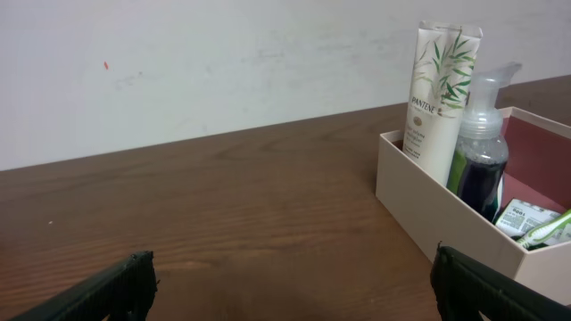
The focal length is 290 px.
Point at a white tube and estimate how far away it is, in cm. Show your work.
Pixel: (439, 94)
Edges: (418, 166), (452, 24)
Size in the image = sqrt((452 - 418)^2 + (166 - 24)^2) = 146 px
Physical size ≈ 12.9 cm
Depth = focal length * physical size / size in the image = 290 * 12.9 / 146 = 25.6 cm
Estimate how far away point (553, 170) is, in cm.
33.2
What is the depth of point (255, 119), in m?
0.61
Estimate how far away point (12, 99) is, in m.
0.51
